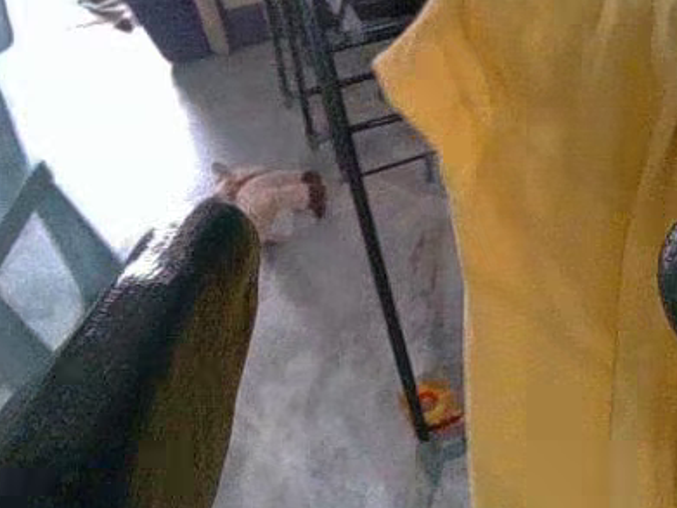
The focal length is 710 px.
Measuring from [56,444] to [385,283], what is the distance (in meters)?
0.769

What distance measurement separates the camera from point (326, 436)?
3.266 feet

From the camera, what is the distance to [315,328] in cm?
113.8

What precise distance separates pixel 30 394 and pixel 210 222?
0.031 meters

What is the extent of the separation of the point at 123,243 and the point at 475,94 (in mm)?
1222

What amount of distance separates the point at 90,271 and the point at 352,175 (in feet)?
2.104

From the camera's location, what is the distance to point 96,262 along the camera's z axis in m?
1.253

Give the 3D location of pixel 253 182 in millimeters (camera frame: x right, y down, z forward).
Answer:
(-151, -132, 1308)

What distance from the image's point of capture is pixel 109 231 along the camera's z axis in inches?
55.70

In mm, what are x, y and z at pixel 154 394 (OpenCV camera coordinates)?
(-16, 12, 68)

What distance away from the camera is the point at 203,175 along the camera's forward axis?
58.87 inches

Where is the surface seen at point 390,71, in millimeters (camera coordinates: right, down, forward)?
(19, -66, 252)

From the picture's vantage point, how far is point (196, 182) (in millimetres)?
1484

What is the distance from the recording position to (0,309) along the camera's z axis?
1.005 metres

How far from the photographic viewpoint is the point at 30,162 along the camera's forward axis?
3.695ft

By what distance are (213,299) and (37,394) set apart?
2.1 cm

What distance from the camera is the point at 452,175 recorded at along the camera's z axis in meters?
0.253
